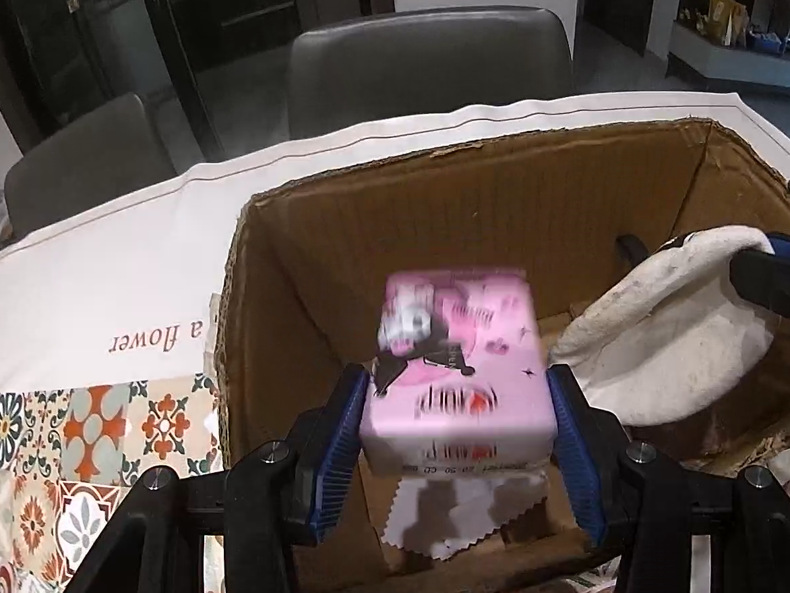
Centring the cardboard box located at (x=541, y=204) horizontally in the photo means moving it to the left.
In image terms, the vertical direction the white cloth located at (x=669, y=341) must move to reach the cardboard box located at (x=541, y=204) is up.
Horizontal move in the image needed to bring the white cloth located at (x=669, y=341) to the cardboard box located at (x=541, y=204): left.
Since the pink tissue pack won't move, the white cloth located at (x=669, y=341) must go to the left in the image to meet it.
